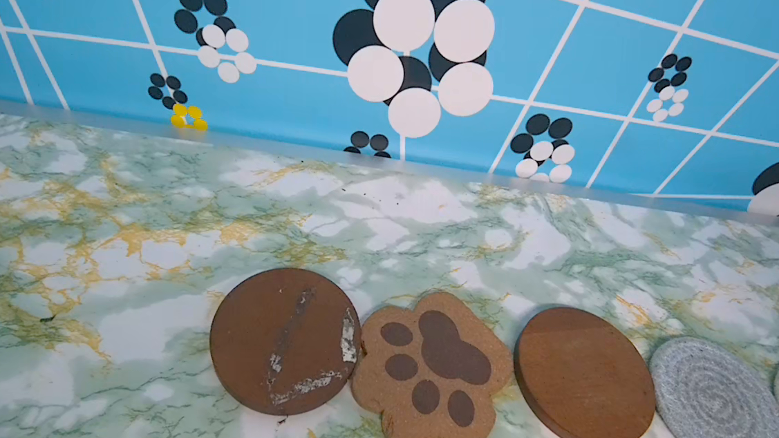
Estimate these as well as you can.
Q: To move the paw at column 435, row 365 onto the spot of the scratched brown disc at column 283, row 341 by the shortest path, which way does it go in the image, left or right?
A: Left
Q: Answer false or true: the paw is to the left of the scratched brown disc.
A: False
